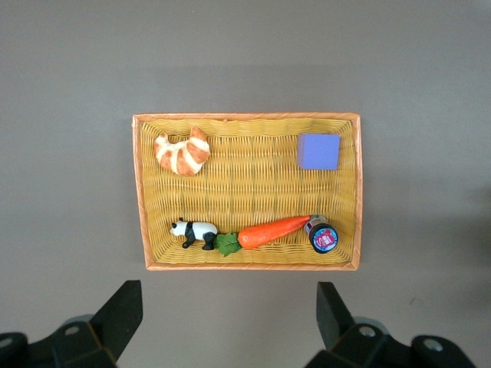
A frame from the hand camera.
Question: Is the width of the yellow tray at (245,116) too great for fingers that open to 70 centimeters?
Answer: no

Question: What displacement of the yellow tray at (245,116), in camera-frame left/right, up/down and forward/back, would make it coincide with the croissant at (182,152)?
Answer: left 11.3 centimeters, down 5.9 centimeters, forward 1.9 centimeters

